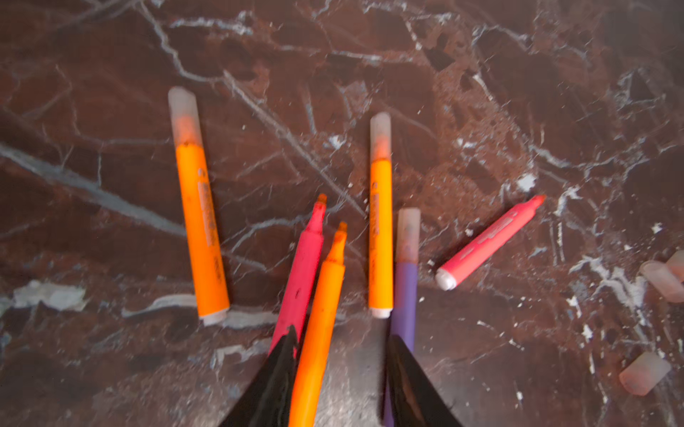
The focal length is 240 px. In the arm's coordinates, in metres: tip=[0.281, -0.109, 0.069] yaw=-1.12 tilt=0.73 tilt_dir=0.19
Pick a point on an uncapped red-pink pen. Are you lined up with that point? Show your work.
Uncapped red-pink pen: pixel (303, 269)
Where the gripper would land if it went straight down: (320, 325)
Offset right in the picture ≈ -0.011 m
Offset up in the picture ≈ 0.030 m
Picture right, in the arm's axes = (cos(yaw), sin(yaw)) = (cos(-1.12), sin(-1.12)) = (0.436, -0.900)
Picture up, in the arm's axes = (-sin(yaw), cos(yaw)) = (0.900, 0.436)
Move = offset right × picture right + offset up × picture up = -0.011 × (0.436, -0.900) + 0.030 × (0.900, 0.436) = (0.022, 0.023) m
New position = tip + move = (0.281, -0.109) + (0.022, 0.023) = (0.303, -0.086) m
Distance to move = √(0.022² + 0.023²) = 0.032 m
Lined up (within 0.02 m)? 0.032 ≥ 0.02, so no
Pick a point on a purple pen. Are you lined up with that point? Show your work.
Purple pen: pixel (405, 281)
Where the gripper would land if it went straight down: (320, 325)
Offset right in the picture ≈ 0.054 m
Offset up in the picture ≈ 0.023 m
Picture right, in the arm's axes = (cos(yaw), sin(yaw)) = (cos(-1.12), sin(-1.12)) = (0.436, -0.900)
Picture up, in the arm's axes = (-sin(yaw), cos(yaw)) = (0.900, 0.436)
Move = offset right × picture right + offset up × picture up = 0.054 × (0.436, -0.900) + 0.023 × (0.900, 0.436) = (0.044, -0.039) m
New position = tip + move = (0.281, -0.109) + (0.044, -0.039) = (0.325, -0.148) m
Distance to move = √(0.044² + (-0.039)²) = 0.059 m
Lined up (within 0.02 m)? 0.059 ≥ 0.02, so no
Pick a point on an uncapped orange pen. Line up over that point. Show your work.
Uncapped orange pen: pixel (321, 314)
Where the gripper would land if it went straight down: (320, 325)
Offset right in the picture ≈ 0.000 m
Offset up in the picture ≈ 0.005 m
Picture right, in the arm's axes = (cos(yaw), sin(yaw)) = (cos(-1.12), sin(-1.12)) = (0.436, -0.900)
Picture up, in the arm's axes = (-sin(yaw), cos(yaw)) = (0.900, 0.436)
Move = offset right × picture right + offset up × picture up = 0.000 × (0.436, -0.900) + 0.005 × (0.900, 0.436) = (0.005, 0.002) m
New position = tip + move = (0.281, -0.109) + (0.005, 0.002) = (0.286, -0.107) m
Distance to move = √(0.005² + 0.002²) = 0.005 m
Lined up to begin with (within 0.02 m)? 0.005 < 0.02, so yes
